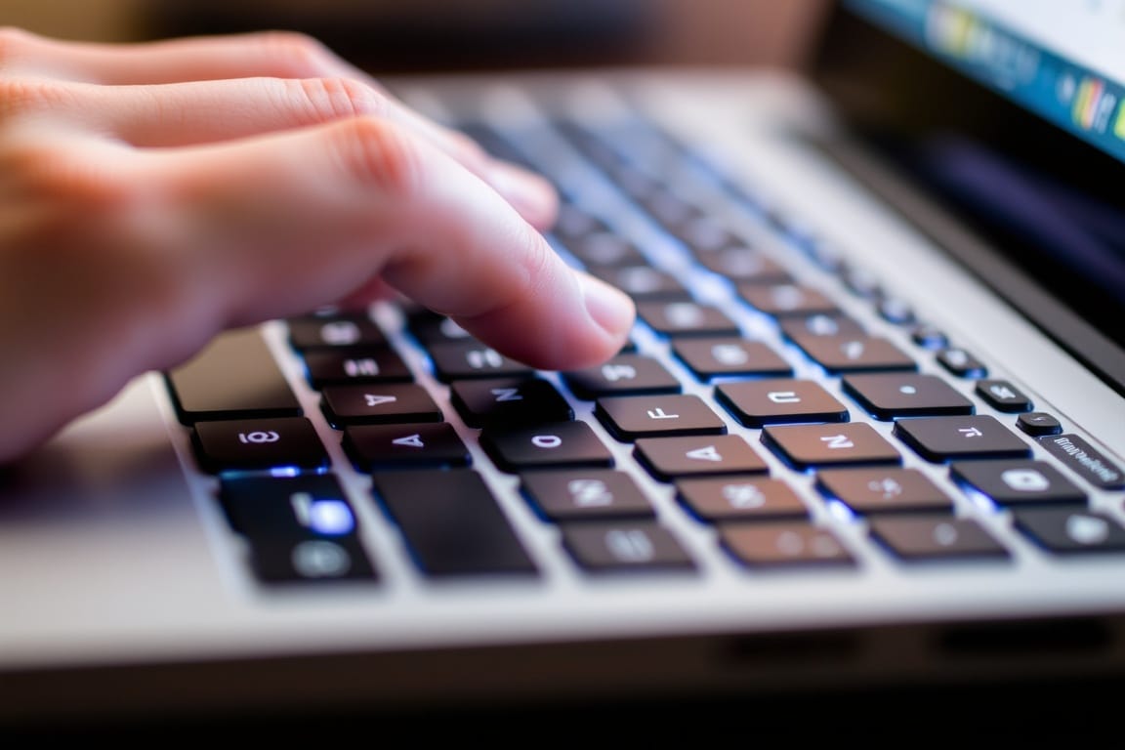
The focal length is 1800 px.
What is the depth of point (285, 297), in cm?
25.4
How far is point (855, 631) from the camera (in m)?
0.23
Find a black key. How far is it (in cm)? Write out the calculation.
Pixel: (452, 524)
Endpoints: (375, 475), (533, 574)
Apparent size = √((533 - 375)² + (574 - 475)²) = 186 px
Real size ≈ 2.5 cm
Distance = focal length × real size / apparent size = 1800 × 2.5 / 186 = 24.2 cm
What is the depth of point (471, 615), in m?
0.23
